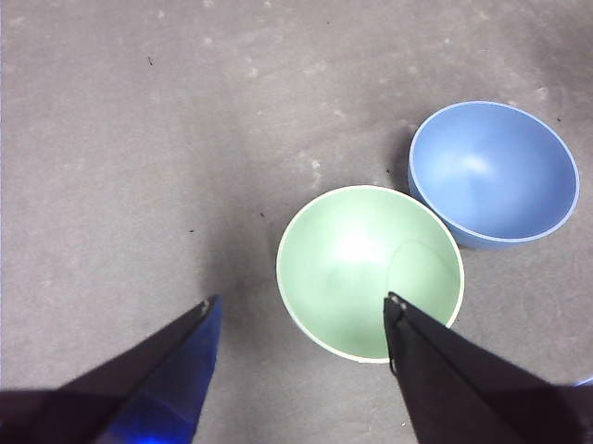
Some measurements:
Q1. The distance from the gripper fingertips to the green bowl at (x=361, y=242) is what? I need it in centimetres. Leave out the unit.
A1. 28.1

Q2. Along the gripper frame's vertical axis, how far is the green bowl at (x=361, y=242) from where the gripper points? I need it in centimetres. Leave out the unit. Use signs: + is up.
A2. -8.9

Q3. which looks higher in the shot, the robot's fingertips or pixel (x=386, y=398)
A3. the robot's fingertips

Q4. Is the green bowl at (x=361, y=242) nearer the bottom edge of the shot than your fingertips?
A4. no

